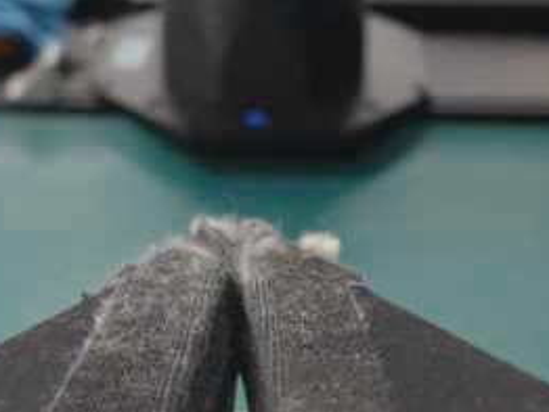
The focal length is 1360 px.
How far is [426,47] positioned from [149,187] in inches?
10.72

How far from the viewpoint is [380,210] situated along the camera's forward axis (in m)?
0.76

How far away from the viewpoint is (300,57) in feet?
2.54

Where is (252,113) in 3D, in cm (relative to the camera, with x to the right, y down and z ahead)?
(-1.3, -5.3, 78.9)

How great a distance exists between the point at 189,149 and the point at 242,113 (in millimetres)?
43

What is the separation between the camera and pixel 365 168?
802 mm

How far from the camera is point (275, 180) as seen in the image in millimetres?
784

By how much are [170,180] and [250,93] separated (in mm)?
68

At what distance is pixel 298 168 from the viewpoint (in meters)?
0.80

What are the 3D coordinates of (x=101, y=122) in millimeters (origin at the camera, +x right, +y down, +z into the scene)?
(-107, -52, 842)

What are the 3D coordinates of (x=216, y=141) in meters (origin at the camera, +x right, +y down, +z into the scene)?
(-0.033, -0.038, 0.787)

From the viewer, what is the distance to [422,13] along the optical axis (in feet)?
3.27

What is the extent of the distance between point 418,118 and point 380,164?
0.228 ft

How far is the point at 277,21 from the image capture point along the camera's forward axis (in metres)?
0.76

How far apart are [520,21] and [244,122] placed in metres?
0.30

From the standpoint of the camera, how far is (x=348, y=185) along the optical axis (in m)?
0.79

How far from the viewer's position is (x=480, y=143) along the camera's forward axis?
83.6cm
